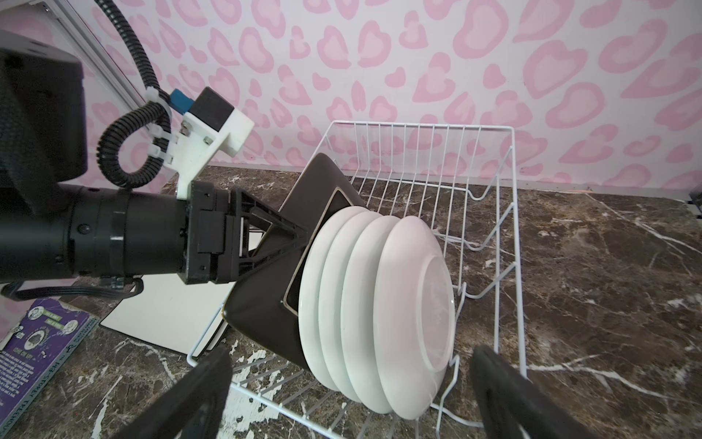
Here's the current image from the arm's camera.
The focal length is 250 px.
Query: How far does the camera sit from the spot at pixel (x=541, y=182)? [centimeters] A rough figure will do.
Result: Roughly 47 cm from the viewpoint.
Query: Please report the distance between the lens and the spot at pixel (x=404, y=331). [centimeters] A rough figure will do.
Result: Maybe 21 cm.
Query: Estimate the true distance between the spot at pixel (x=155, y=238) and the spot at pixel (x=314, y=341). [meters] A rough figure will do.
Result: They're about 0.15 m apart.
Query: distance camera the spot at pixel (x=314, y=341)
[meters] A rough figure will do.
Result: Depth: 0.22 m.
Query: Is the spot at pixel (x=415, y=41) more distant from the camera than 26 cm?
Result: Yes.
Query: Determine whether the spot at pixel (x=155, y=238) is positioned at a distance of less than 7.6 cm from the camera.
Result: No.
